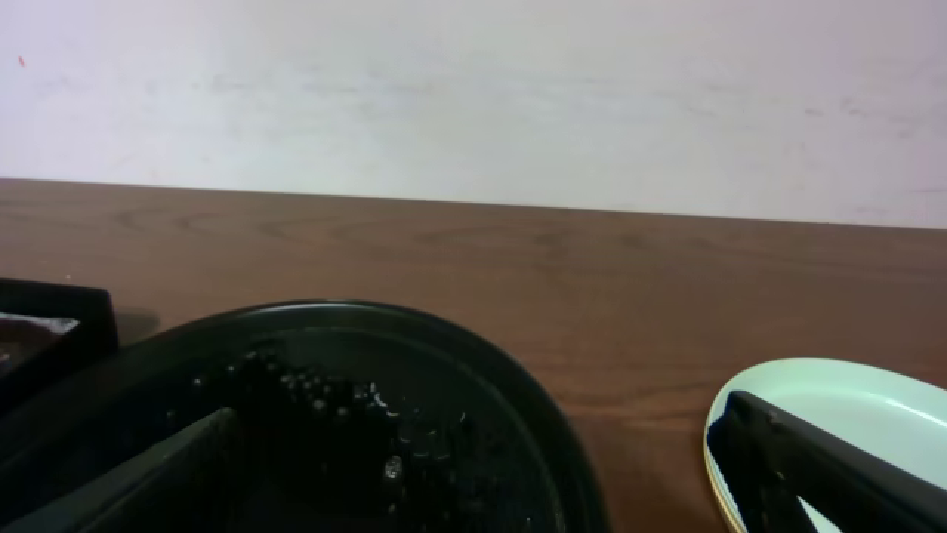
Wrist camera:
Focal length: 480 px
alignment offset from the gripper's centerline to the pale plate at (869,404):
Right by 25.2 cm, down by 13.4 cm
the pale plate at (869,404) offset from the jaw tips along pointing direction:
16.7 cm
